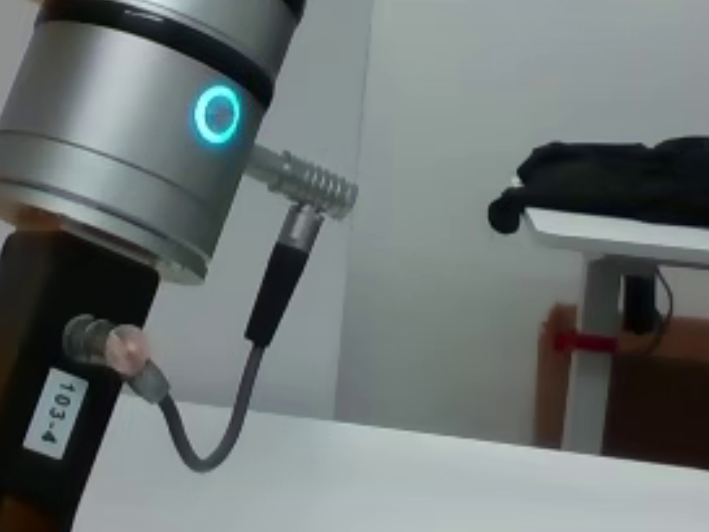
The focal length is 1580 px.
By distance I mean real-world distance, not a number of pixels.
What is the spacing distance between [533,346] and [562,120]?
39.5 cm

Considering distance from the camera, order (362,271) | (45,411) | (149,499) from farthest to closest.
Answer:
(362,271) → (149,499) → (45,411)

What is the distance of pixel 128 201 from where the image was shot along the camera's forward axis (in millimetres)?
352

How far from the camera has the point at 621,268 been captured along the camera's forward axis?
218.7 centimetres

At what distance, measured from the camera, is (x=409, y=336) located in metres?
2.82

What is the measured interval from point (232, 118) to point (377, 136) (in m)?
2.41

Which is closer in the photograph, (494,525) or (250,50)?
(250,50)

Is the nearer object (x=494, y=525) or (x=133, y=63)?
(x=133, y=63)

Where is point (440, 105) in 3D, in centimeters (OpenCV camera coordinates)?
(14.7, -27.9, 275.5)

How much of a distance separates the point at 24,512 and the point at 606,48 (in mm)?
2467

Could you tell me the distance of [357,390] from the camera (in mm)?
2846

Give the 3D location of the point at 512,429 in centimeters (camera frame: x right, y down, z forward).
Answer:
(27.3, 28.5, 283.8)

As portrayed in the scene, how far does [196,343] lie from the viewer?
2.634 ft

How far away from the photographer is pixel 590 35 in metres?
2.72

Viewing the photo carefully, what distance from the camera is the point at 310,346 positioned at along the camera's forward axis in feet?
2.63

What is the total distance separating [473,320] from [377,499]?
214.8 centimetres

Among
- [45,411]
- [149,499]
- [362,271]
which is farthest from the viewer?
[362,271]

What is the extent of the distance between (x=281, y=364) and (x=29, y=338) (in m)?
0.46

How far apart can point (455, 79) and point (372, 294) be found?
1.327 feet

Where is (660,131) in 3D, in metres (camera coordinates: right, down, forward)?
(0.511, -0.229, 2.745)

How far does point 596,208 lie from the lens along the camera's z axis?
2160 mm

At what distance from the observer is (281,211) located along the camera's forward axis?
789 mm

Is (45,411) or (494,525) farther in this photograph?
(494,525)
